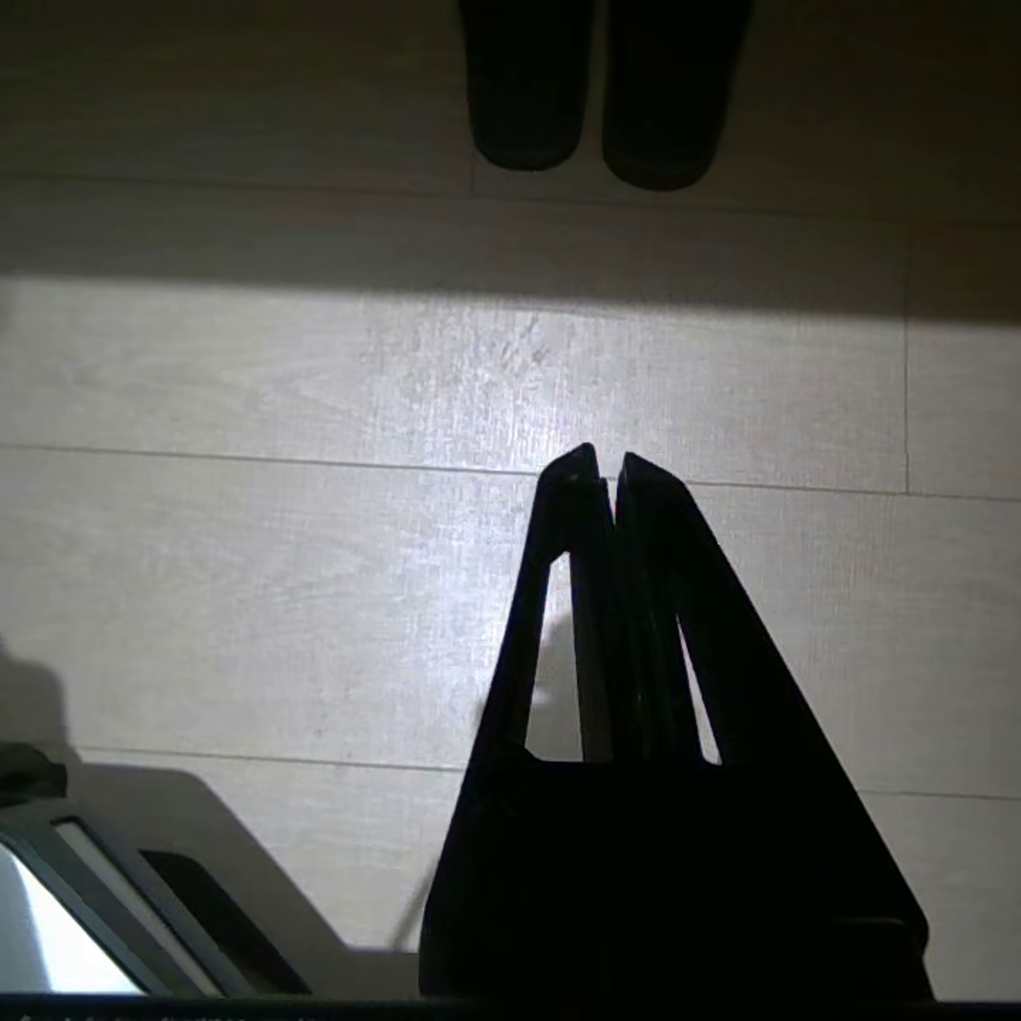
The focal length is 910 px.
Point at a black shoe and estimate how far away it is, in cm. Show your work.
Pixel: (545, 94)
Edges: (468, 85), (586, 85)
Apparent span = 586 - 468 = 118 px
Actual span ~ 8.4 cm
Distance = focal length * actual span / apparent span = 910 * 8.4 / 118 = 64.8 cm
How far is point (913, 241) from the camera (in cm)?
64.1
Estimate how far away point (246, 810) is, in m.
0.589
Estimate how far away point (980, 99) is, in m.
0.655
